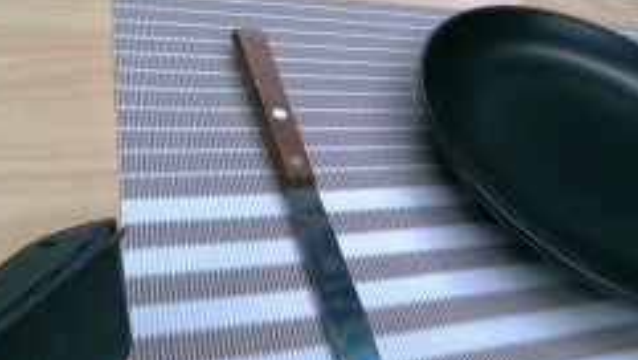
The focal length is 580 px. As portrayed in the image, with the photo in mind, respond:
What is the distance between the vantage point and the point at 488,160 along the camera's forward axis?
0.266 m

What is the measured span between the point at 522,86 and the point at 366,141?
10.7 cm

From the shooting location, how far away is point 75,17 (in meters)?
0.284

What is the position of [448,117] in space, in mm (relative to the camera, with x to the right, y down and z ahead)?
(61, -29, 268)

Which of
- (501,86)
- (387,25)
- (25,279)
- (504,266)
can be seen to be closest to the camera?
(25,279)

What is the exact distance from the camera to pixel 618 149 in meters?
0.298

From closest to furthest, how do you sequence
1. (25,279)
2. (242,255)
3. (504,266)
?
(25,279)
(242,255)
(504,266)

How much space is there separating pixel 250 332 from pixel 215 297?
17 mm

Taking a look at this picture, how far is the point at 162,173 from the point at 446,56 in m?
0.151

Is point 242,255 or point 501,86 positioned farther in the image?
point 501,86

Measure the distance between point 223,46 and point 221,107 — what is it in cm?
4.6

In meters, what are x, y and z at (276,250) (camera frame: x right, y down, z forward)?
(-0.015, 0.026, 0.216)

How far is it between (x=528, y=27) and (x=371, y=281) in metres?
0.200

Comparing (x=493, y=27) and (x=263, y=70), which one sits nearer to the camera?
(x=263, y=70)

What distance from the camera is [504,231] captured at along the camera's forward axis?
247mm

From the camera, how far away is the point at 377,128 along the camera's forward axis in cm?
27.6

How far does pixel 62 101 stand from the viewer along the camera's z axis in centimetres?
24.4

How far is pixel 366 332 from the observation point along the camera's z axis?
197 millimetres

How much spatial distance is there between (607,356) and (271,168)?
154 millimetres

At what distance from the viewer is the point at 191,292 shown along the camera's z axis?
0.196 meters

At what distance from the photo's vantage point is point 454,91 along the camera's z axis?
0.931 feet

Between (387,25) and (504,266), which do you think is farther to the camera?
(387,25)

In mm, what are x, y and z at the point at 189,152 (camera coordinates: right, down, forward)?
(-53, -11, 241)
